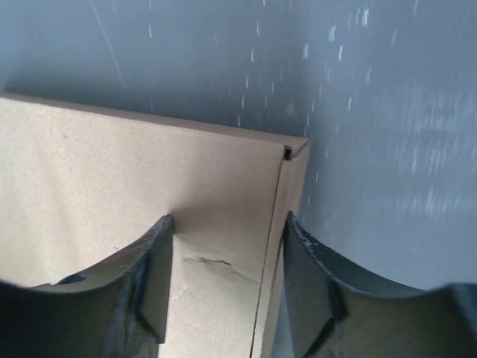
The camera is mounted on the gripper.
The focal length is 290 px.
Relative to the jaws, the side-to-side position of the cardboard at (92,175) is 77 mm to the left.
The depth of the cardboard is 160 mm.
